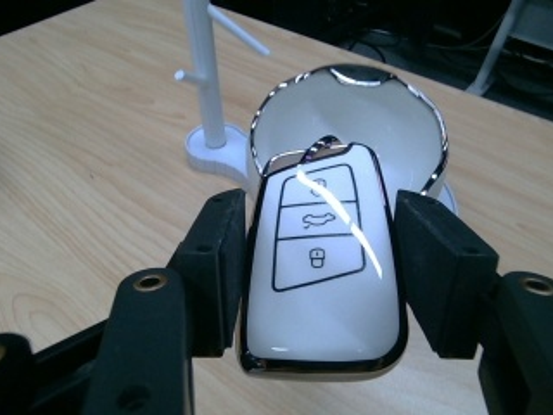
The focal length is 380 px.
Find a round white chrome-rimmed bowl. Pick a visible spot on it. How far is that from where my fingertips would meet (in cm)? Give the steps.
Where the fingertips would meet: pixel (319, 229), depth: about 11.2 cm
Round white chrome-rimmed bowl: pixel (351, 113), depth: about 29.7 cm
Forward = object depth - fingertip depth = 29.7 - 11.2 = 18.5 cm
Right of the fingertips: about 4.0 cm
Down from the fingertips: about -8.1 cm
Distance = sqrt(forward^2 + right^2 + down^2) = sqrt(18.5^2 + 4.0^2 + (-8.1)^2) = 20.6 cm
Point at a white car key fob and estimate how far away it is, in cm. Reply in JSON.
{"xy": [324, 260], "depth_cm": 9.3}
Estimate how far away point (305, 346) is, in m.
0.08
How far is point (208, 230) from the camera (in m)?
0.08
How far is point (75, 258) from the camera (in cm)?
29.1
